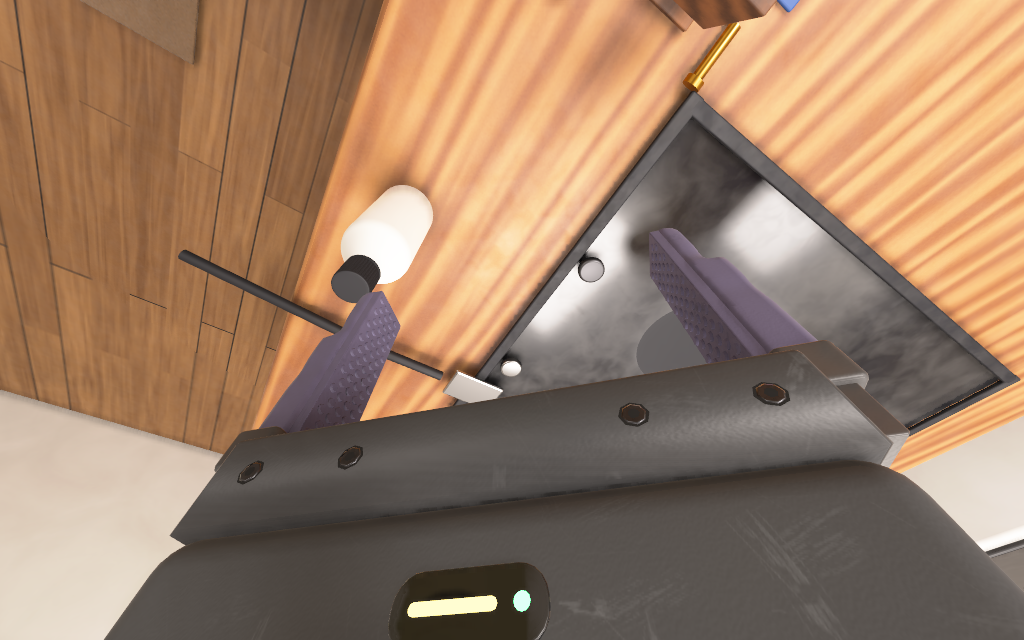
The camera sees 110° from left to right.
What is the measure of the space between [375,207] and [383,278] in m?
0.083

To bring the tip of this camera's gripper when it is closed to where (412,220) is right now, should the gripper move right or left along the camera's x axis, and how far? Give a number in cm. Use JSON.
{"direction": "left", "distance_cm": 10.8}

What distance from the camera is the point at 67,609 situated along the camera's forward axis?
5.009ft

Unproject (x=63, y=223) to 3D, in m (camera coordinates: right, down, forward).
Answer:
(-1.725, -0.371, 1.380)

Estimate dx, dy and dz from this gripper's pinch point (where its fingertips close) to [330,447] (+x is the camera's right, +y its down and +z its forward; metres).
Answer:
(-0.035, 0.040, -0.084)

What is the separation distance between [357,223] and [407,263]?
5.8cm

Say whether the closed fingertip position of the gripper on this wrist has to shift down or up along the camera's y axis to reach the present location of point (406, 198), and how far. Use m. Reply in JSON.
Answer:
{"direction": "up", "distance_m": 0.123}

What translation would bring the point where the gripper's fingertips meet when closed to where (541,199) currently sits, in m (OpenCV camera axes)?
(0.037, -0.138, 0.305)

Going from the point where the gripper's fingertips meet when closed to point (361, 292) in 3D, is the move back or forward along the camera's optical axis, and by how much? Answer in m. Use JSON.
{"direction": "forward", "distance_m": 0.152}

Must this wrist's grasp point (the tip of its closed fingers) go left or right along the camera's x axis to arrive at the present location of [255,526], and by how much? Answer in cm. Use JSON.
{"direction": "left", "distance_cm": 4.3}

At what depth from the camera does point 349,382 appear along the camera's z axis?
11.9 cm

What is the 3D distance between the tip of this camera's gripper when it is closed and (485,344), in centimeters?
44.6

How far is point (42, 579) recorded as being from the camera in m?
1.547

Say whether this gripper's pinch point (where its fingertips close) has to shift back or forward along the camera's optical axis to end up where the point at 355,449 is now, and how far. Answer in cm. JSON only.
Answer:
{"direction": "back", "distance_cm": 8.6}

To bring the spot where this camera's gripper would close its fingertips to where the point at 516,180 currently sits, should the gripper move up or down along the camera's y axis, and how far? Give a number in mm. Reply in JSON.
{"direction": "up", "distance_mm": 157}

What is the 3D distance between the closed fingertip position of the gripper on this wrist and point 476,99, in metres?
0.335

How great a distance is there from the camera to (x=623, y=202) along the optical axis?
44.1 centimetres

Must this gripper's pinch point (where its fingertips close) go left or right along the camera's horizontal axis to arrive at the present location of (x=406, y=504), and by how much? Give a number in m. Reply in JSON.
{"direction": "left", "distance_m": 0.017}

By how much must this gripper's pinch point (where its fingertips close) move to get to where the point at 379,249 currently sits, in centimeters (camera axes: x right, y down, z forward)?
(-12.3, -4.9, 17.7)

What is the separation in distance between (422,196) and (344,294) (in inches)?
7.54
